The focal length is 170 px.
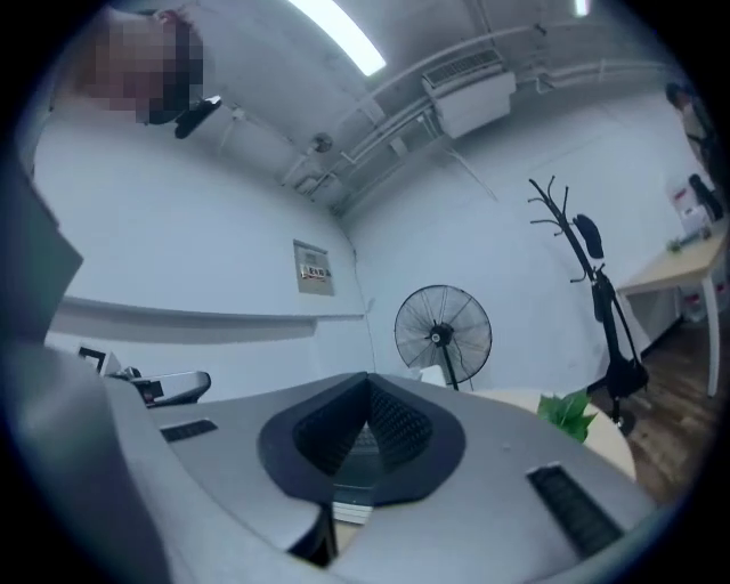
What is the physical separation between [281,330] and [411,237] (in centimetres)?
162.4

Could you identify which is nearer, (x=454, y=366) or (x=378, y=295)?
(x=454, y=366)

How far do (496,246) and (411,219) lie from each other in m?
0.971

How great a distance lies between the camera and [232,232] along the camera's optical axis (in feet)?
3.574

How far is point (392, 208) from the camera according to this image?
205.0 cm

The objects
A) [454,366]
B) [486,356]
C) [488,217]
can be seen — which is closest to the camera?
[486,356]

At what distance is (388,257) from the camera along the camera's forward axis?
6.641 feet

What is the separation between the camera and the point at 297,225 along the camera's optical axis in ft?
5.666

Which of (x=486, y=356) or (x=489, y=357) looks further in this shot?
(x=489, y=357)

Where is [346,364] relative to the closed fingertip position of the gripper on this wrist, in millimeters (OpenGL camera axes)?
(-178, -701, -1449)

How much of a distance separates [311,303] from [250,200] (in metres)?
1.141

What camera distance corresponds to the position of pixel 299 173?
178.2 cm

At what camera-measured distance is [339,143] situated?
159.9 centimetres

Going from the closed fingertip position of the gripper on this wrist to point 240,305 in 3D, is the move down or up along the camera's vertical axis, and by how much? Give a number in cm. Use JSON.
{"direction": "down", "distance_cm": 7.2}

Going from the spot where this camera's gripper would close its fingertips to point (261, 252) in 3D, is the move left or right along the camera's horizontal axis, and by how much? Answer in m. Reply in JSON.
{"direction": "left", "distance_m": 0.832}

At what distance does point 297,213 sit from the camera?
1801mm

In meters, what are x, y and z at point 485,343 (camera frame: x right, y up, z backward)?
(0.857, -0.415, -1.048)

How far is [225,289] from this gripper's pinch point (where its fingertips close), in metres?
1.213

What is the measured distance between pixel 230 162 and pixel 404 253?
2.117 meters

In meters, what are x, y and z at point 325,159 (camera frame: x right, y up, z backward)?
(-0.469, 1.496, -1.729)

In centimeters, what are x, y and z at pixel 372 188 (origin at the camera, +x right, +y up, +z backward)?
(9.8, 136.5, -222.0)

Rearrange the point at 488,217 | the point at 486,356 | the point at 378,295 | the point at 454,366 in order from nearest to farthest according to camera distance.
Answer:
the point at 486,356 → the point at 454,366 → the point at 488,217 → the point at 378,295

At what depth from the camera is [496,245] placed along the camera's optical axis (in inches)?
53.59

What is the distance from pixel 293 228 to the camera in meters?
1.666

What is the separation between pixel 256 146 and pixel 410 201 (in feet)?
6.053

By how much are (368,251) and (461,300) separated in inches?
52.95

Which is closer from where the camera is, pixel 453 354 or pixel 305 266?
pixel 453 354
